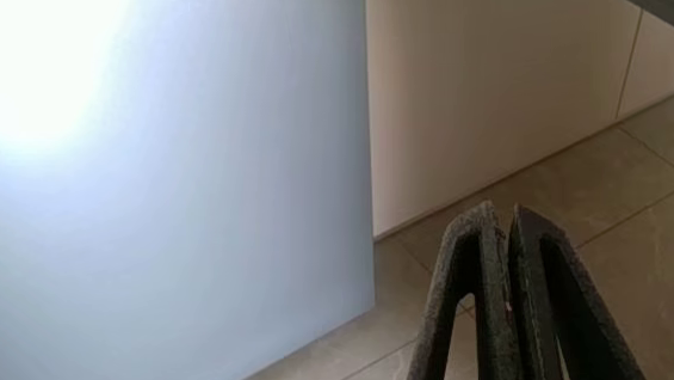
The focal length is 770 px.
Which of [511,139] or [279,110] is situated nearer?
[279,110]

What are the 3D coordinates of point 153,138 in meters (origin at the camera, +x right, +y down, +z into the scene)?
(-0.197, -0.055, 0.879)

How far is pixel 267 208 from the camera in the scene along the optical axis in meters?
1.03

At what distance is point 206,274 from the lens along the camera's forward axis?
1036 millimetres

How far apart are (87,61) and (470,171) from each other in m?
0.76

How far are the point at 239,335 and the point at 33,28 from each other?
0.54 meters

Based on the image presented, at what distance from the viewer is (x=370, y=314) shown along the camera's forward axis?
4.304ft

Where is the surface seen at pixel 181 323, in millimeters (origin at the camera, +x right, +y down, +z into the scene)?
(-206, 180, 1059)

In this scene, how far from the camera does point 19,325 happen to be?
0.92m

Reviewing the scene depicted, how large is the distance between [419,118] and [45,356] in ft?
2.06

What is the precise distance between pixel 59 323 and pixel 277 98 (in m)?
0.37

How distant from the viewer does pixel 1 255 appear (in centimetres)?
85.9

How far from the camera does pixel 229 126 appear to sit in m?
0.93

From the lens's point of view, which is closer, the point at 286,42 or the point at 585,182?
the point at 286,42

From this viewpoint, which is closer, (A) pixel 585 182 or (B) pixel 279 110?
(B) pixel 279 110

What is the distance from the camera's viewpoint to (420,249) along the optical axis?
1390mm

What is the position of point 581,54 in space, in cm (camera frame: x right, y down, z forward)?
(44.1, -24.6, 137.0)

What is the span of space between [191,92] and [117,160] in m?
0.11

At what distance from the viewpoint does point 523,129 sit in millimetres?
1393

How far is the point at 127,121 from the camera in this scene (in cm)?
85.2

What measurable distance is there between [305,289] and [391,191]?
0.778ft
